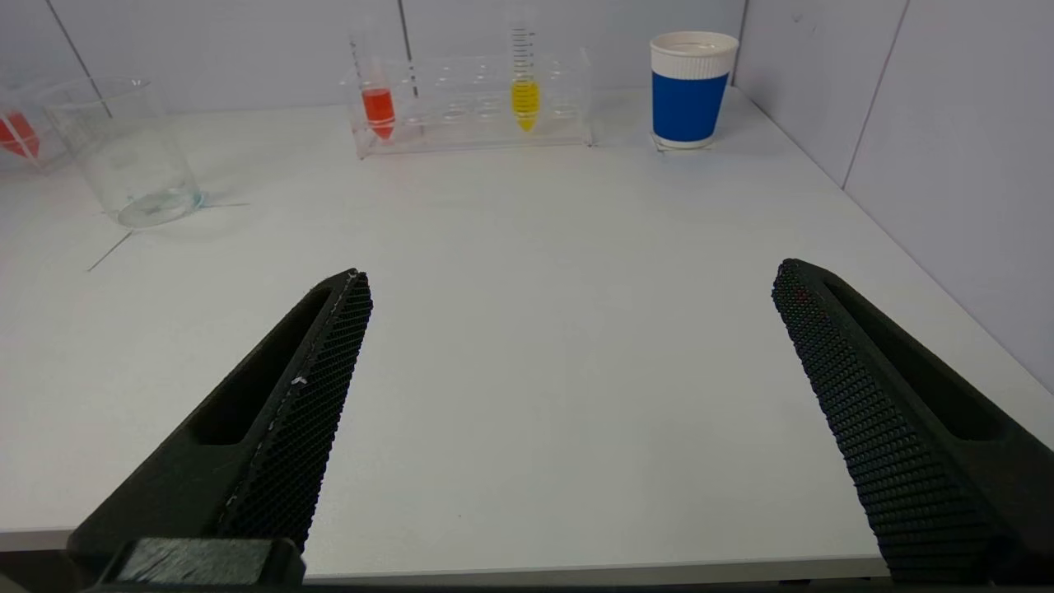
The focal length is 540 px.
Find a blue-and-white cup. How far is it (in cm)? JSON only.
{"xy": [693, 54], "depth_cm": 45.6}
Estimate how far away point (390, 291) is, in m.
0.364
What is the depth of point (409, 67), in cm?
64.5
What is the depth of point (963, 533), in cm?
6.8
